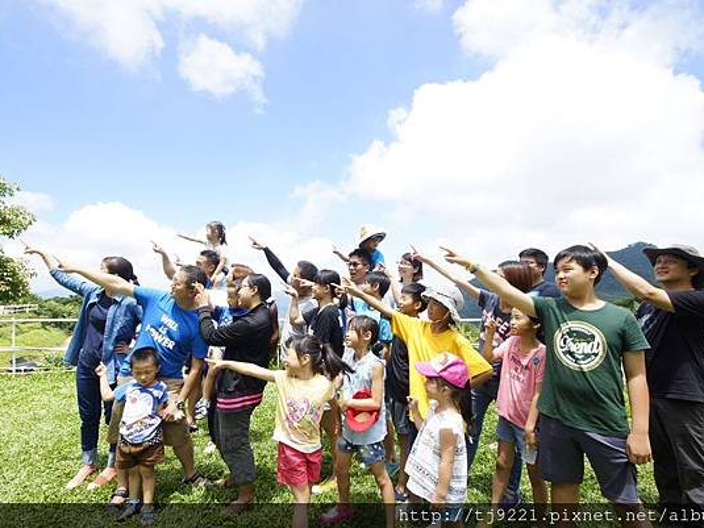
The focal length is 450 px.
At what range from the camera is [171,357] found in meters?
4.02

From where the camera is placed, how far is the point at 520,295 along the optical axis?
2.96 m

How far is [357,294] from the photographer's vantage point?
3939 mm

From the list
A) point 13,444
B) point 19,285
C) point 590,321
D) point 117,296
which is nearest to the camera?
point 590,321

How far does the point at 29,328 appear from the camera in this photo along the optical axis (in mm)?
34047

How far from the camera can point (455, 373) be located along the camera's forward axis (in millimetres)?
3027

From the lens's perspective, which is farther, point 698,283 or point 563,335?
point 698,283

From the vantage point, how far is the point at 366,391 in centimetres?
368

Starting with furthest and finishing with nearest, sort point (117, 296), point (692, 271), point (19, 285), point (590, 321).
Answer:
1. point (19, 285)
2. point (117, 296)
3. point (692, 271)
4. point (590, 321)

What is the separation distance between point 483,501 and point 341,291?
7.62 feet

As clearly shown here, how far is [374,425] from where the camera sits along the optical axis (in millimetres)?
3552

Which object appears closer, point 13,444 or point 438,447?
point 438,447

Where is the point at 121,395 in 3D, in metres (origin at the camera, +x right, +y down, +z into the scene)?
(-2.05, 1.17, 3.96)

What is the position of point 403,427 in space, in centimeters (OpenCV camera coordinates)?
(46, 146, 406)

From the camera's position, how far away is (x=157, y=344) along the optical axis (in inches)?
156

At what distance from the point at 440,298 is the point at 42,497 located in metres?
4.09

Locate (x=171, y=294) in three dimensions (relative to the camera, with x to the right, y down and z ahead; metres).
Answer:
(-1.62, 0.27, 4.01)

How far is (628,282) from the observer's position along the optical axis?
121 inches

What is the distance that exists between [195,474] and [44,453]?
2.32m

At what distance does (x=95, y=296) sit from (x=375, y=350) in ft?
9.91

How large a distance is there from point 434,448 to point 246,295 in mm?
1908

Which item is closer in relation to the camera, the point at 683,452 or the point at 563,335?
the point at 563,335

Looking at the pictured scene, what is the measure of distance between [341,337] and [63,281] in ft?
9.80
